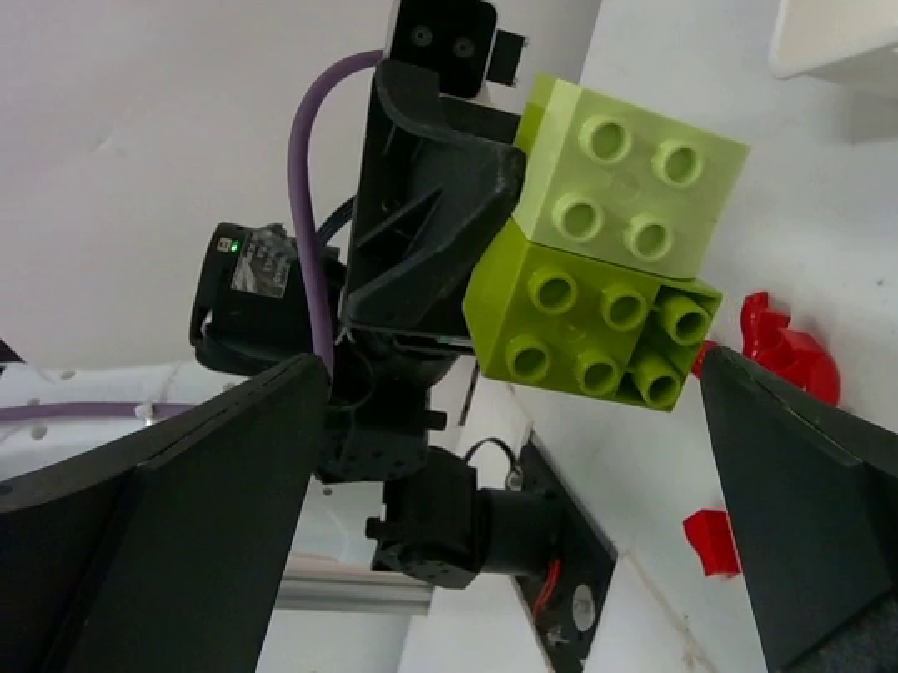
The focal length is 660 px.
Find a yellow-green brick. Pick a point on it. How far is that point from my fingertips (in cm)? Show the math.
Where the fingertips would meet: pixel (513, 363), depth ≈ 14.9 cm
Yellow-green brick: pixel (560, 322), depth ≈ 13.8 cm
Forward = object depth − fingertip depth = 13.8 − 14.9 = -1.1 cm
Right of the fingertips ≈ 1.0 cm
Down from the fingertips ≈ -1.0 cm
Total distance = √(forward² + right² + down²) = √((-1.1)² + 1.0² + (-1.0)²) = 1.8 cm
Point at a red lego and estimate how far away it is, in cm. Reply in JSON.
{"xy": [708, 532], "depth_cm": 33.7}
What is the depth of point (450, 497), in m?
0.463
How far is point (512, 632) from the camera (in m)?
0.554
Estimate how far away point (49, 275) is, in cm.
64.1
